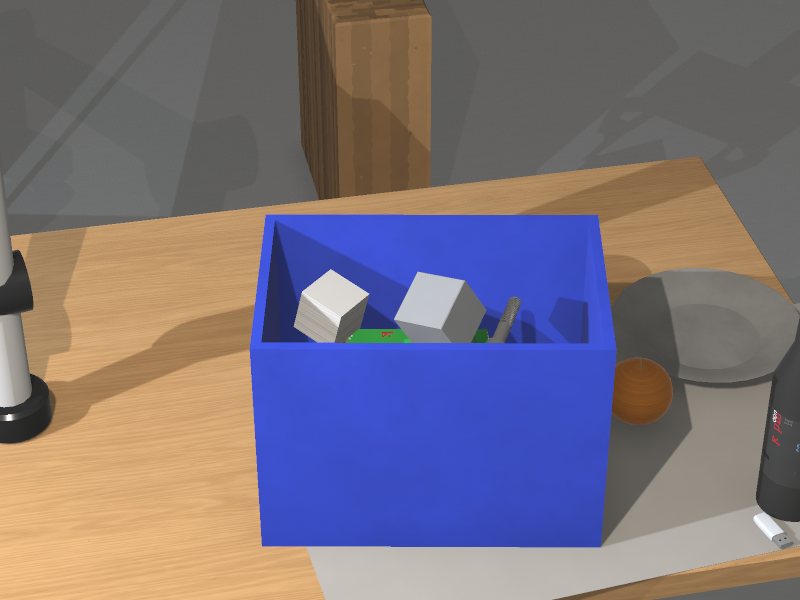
In terms of depth, which comes first from the camera: the plate seen at (705, 324) or the cube seen at (439, 310)? Reply in plain English.
In this photo, of the plate seen at (705, 324) and the cube seen at (439, 310), the one closer to the camera is the cube.
Any idea how far the block seen at (331, 309) is from the cube seen at (439, 310)? Report lengths in m. Reply in plain English.
The 3D distance between the block seen at (331, 309) and the cube seen at (439, 310) comes to 0.09 m.
i need the depth for the block seen at (331, 309)
Report lengths in m. Reply in plain English.
From the lens, the block seen at (331, 309) is about 1.64 m away.
What depth does the camera see the spot at (294, 391) at? Report lengths in m. Reply in plain English.
The picture puts the spot at (294, 391) at a depth of 1.59 m.
What is the depth value of the USB stick seen at (772, 530)? Report lengths in m. Reply in plain English.
Looking through the camera, the USB stick seen at (772, 530) is about 1.69 m away.
Find out if the spot at (31, 276) is farther than 0.9 m from the camera
True or false?
true
does the spot at (733, 36) exceed 8 m in distance from the camera
True or false?
false
